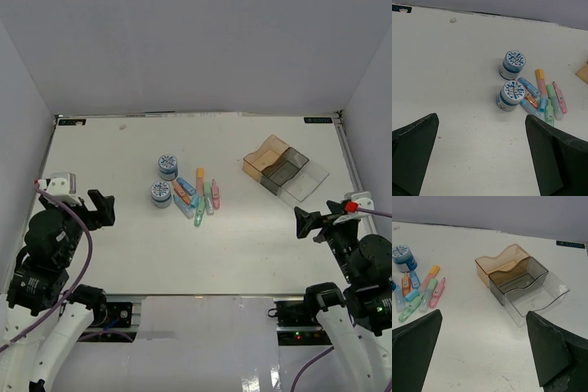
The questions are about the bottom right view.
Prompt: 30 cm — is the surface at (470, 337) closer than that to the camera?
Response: no

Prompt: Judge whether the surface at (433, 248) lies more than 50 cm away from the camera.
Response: yes

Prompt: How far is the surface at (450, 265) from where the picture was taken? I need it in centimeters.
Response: about 58.2 cm

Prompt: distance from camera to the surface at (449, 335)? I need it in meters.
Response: about 0.418 m

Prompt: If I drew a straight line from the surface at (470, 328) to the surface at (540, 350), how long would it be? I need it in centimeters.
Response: about 33.5 cm

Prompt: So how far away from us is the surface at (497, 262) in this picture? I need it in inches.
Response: about 21.7 in

